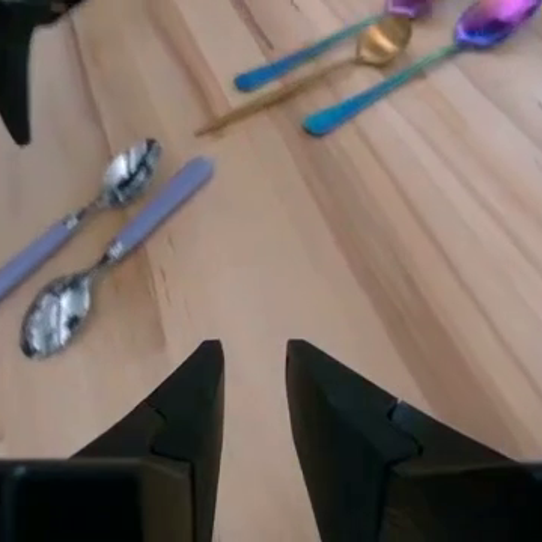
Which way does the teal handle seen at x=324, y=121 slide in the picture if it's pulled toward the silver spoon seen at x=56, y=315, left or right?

left

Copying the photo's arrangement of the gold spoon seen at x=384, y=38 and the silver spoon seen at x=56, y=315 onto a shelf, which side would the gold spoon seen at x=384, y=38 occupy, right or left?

right

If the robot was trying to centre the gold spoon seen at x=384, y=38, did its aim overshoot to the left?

yes

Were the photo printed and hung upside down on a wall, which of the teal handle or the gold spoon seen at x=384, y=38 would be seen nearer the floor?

the gold spoon

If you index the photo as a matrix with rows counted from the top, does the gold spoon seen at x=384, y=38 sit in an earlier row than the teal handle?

yes

